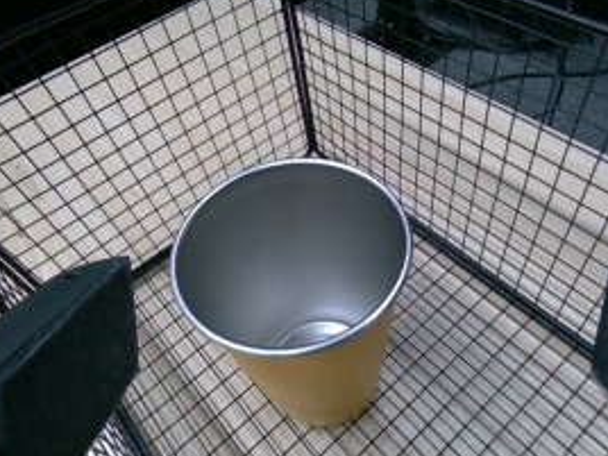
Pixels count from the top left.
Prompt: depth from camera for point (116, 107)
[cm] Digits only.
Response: 45.1

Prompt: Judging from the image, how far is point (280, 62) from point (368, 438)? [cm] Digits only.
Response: 34.3

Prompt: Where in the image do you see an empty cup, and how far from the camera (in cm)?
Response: (300, 291), 25.9 cm

